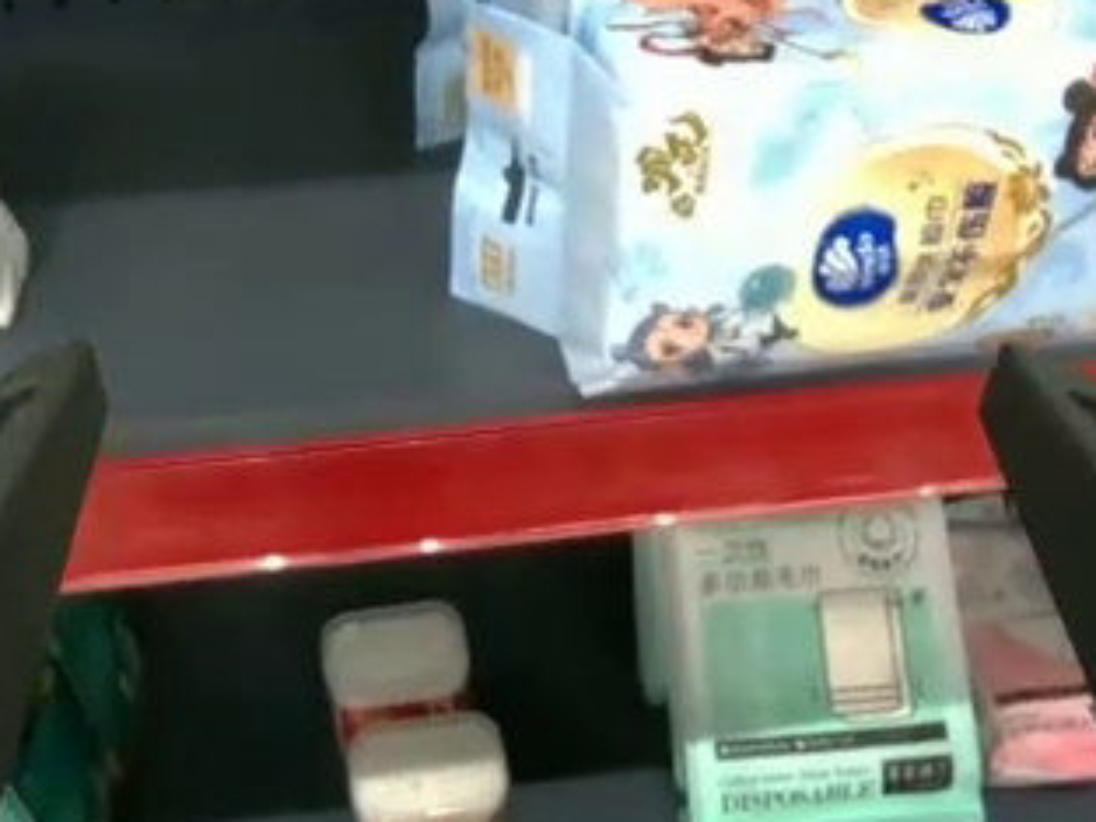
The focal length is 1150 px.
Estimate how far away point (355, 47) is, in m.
0.513
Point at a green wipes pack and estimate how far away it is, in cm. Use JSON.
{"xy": [821, 690], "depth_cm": 66.4}
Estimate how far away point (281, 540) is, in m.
0.347
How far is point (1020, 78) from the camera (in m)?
0.292
